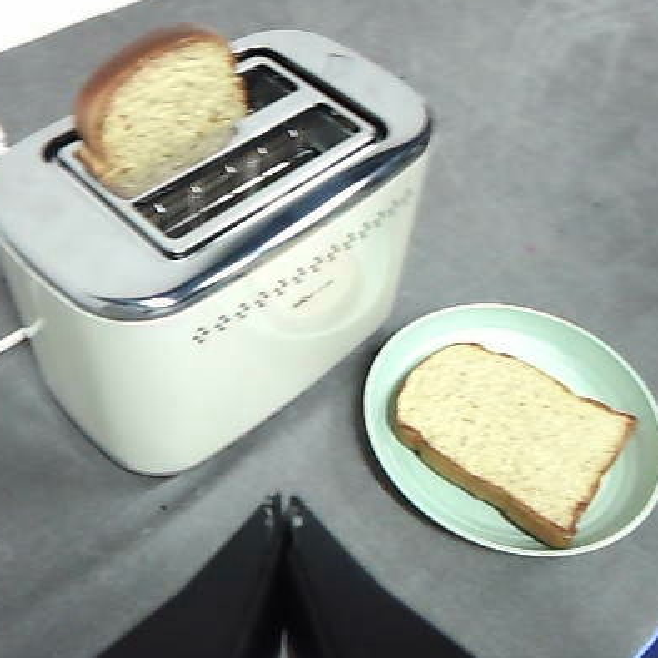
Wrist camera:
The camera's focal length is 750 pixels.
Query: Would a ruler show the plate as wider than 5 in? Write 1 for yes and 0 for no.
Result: 1
